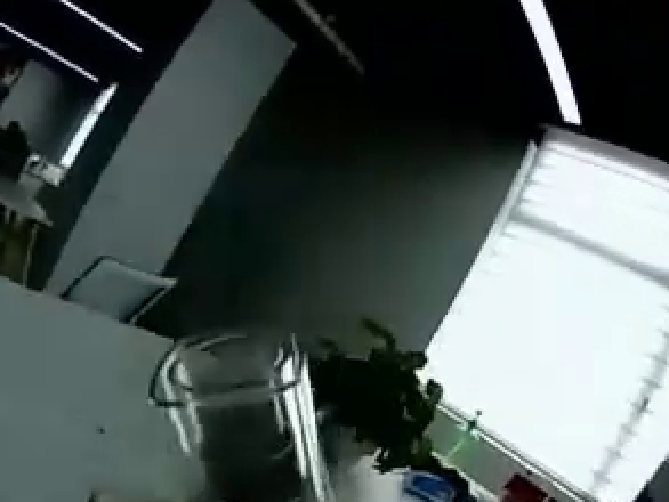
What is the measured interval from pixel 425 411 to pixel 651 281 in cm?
185.7

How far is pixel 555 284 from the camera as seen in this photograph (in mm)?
2459

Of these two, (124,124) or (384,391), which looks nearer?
(384,391)

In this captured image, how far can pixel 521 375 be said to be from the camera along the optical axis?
2367 mm

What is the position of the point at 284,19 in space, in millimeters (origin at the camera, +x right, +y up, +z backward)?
(-313, 1681, -3185)

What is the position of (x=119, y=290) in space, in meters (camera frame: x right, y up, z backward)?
(-0.632, -0.108, -1.322)

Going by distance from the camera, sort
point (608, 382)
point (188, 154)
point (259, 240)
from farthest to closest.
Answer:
1. point (259, 240)
2. point (188, 154)
3. point (608, 382)

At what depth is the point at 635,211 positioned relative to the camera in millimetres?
2340

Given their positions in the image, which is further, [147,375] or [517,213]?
[517,213]

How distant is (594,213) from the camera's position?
247.8 centimetres

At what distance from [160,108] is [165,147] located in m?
0.255

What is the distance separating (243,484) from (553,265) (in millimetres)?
2719

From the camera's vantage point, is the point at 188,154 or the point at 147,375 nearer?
the point at 147,375

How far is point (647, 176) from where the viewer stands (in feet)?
7.747

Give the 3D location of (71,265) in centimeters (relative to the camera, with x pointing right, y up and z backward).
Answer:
(-160.1, -5.7, -264.7)

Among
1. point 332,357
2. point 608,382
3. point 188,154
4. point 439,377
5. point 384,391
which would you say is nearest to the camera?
point 384,391

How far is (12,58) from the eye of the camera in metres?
4.258

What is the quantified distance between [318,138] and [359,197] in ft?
2.307

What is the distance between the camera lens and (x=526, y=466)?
210.9 cm

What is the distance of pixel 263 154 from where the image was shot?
389.7cm

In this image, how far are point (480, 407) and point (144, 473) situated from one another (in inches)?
86.34

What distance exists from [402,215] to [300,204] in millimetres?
828

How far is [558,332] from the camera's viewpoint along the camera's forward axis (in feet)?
7.715
